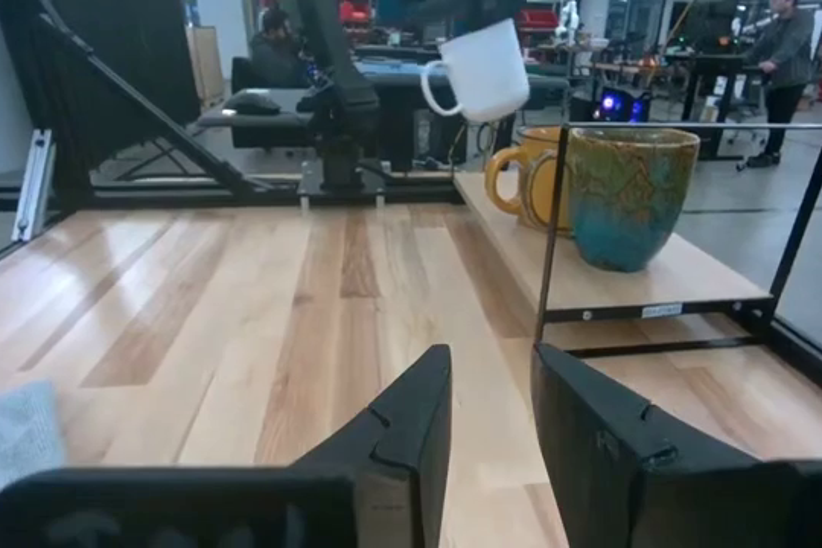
tool-frame up/down offset to the speckled olive-and-teal glazed mug at (632,165): 0.002 m up
gripper lateral delta to the speckled olive-and-teal glazed mug at (632,165): 0.136 m right
tool tip to the shelf board at (682,279) along axis: 0.307 m
lateral correction for the shelf board at (682,279): 0.198 m right
approach-axis distance from the gripper tips to the speckled olive-and-teal glazed mug at (632,165): 0.293 m
